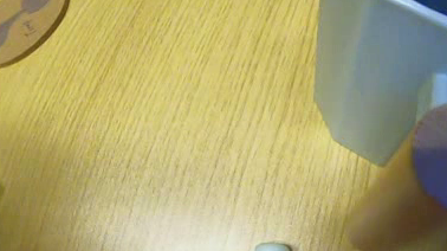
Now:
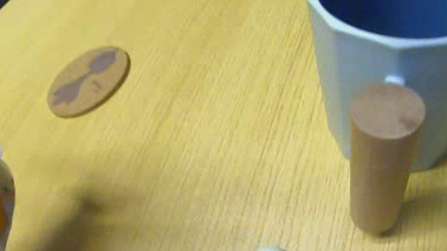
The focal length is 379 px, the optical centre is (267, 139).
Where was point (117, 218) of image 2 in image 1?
[52, 194]
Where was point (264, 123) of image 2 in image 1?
[232, 86]
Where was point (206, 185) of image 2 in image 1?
[157, 164]
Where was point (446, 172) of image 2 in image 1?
out of view
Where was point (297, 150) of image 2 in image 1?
[274, 125]
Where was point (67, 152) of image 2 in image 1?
out of view
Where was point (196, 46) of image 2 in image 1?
out of view
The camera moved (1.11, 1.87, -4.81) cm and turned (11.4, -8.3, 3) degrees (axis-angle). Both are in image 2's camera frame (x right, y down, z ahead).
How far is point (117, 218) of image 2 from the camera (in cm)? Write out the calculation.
In image 1: (52, 194)
Lens distortion: too large to triangulate
Depth ≈ 21.2 cm
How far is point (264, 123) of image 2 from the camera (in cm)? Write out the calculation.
In image 1: (232, 86)
Lens distortion: too large to triangulate
Depth ≈ 23.2 cm
